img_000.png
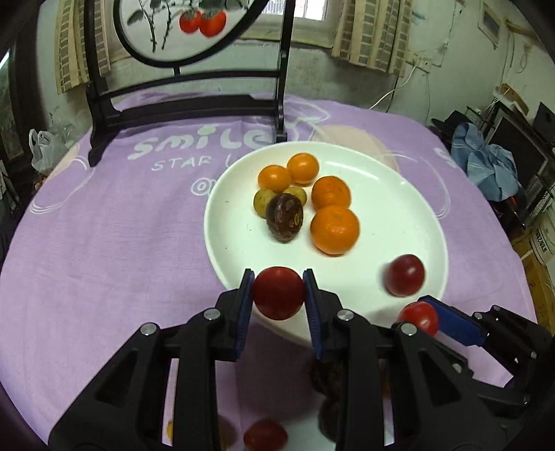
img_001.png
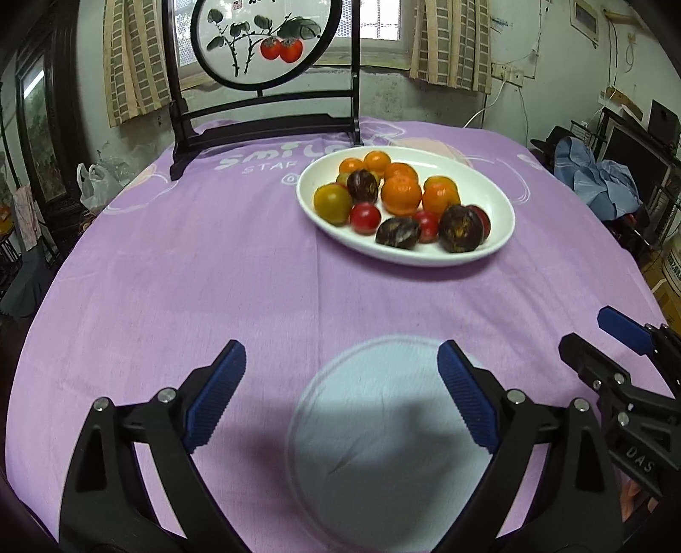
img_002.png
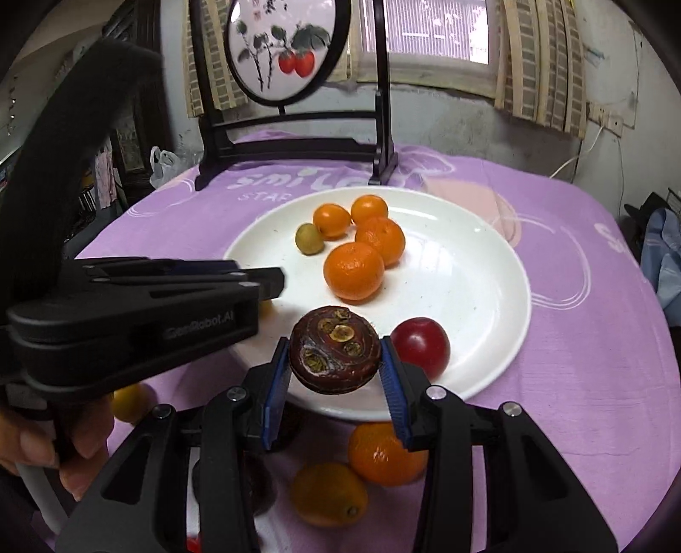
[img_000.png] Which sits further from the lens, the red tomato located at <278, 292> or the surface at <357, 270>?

the surface at <357, 270>

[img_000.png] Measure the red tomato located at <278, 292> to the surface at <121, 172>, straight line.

0.292 metres

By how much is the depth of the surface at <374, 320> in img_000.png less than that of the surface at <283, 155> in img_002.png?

0.261 metres

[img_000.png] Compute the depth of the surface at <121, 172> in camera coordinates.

0.248 metres

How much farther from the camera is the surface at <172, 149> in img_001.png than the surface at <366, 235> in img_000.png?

0.276 metres

